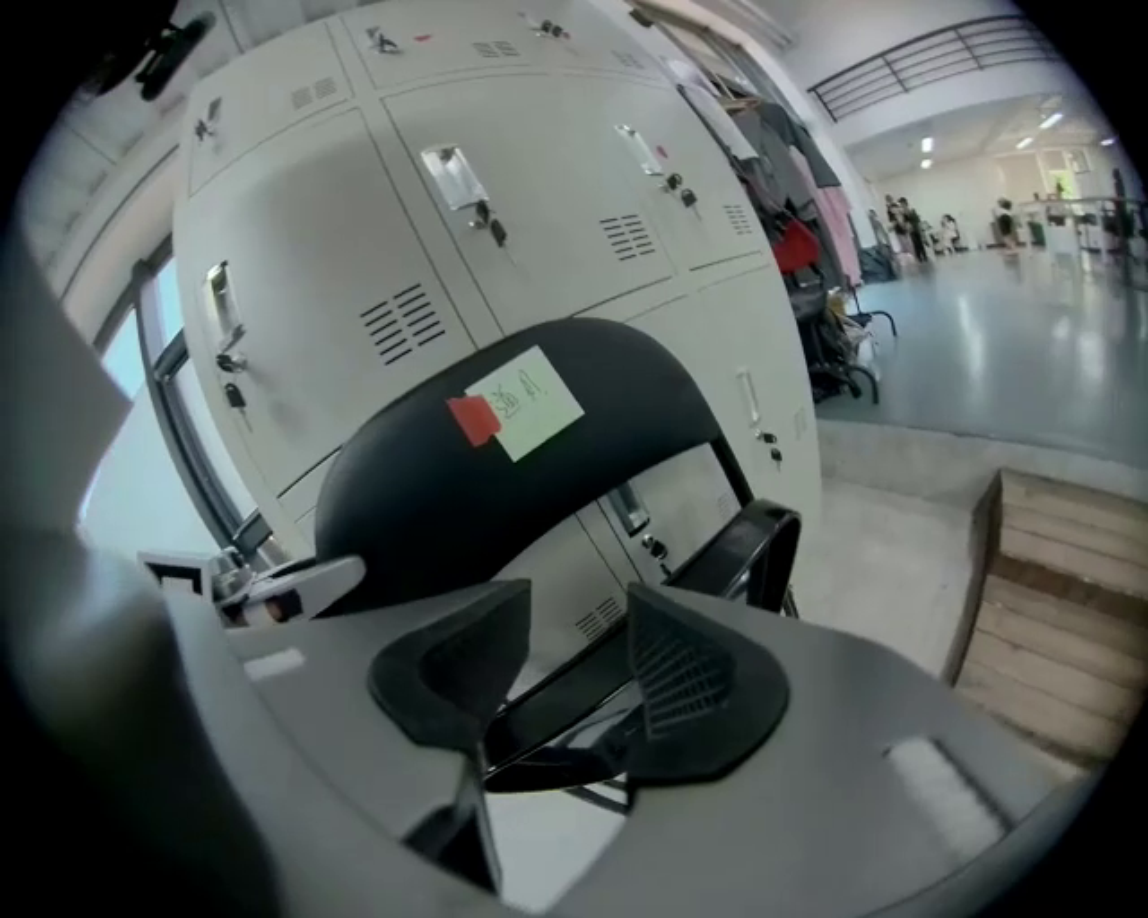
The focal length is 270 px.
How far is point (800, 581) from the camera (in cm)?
66.9
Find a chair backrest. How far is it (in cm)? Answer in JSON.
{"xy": [436, 511], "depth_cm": 21.3}
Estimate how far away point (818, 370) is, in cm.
89.4
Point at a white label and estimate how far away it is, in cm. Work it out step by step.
Location: (531, 402)
Opposite edges: (502, 367), (550, 439)
Size in pixels = sqrt((550 - 502)^2 + (439 - 367)^2) = 87 px
Actual size: about 7.6 cm
Distance from the camera = focal length * actual size / size in pixels = 270 * 7.6 / 87 = 23.6 cm
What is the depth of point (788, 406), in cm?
47.8
